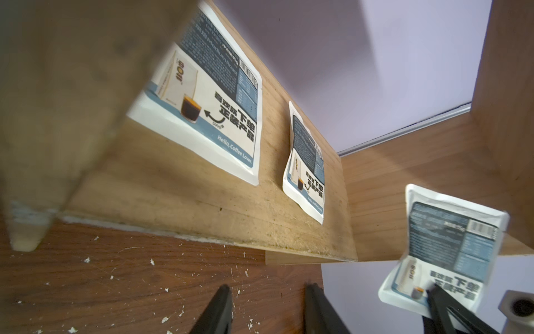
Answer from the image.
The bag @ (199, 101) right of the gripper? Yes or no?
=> no
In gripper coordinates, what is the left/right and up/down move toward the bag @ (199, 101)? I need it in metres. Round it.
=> 0.04 metres left; 0.08 metres up
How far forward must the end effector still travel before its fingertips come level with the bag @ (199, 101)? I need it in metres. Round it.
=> 0.07 metres
